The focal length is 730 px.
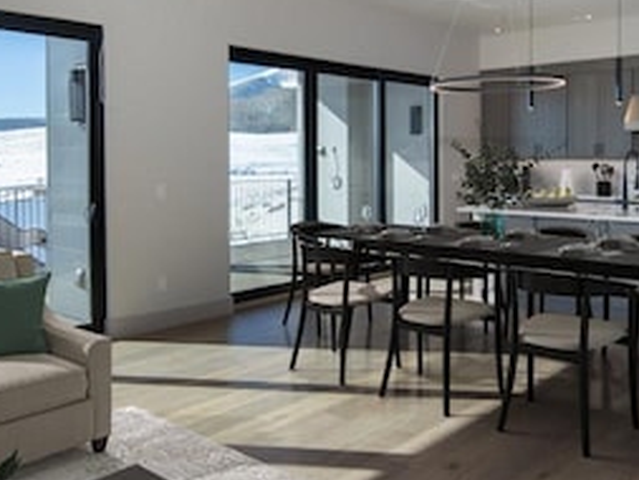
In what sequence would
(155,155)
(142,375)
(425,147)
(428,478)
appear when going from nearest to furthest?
(428,478) < (142,375) < (155,155) < (425,147)

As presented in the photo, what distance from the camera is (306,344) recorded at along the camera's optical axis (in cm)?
531

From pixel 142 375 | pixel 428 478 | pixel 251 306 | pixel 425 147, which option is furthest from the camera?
pixel 425 147

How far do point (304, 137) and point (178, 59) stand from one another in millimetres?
1691

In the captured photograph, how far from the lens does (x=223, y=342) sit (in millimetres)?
5390

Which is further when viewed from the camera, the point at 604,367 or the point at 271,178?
the point at 271,178

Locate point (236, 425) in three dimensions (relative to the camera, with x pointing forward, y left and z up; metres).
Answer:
(3.79, 0.43, -0.93)

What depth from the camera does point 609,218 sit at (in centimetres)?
605

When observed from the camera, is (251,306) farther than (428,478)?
Yes

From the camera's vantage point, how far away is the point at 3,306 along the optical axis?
3.39 metres

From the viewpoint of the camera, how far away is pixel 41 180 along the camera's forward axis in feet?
17.0

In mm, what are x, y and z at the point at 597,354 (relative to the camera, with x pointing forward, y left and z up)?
(5032, -1846, -747)

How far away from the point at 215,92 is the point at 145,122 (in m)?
0.77

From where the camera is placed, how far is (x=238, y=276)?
264 inches

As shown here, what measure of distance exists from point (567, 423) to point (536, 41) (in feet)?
21.1

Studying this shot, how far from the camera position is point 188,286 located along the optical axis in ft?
19.7

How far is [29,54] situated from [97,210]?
122 cm

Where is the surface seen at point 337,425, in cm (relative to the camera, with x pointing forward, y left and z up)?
(380, -8, -93)

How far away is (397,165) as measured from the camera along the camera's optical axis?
27.5ft

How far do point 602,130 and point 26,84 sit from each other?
21.4 ft

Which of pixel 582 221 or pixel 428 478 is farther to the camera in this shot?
pixel 582 221

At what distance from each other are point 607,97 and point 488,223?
13.3ft

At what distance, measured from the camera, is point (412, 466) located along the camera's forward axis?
3354mm
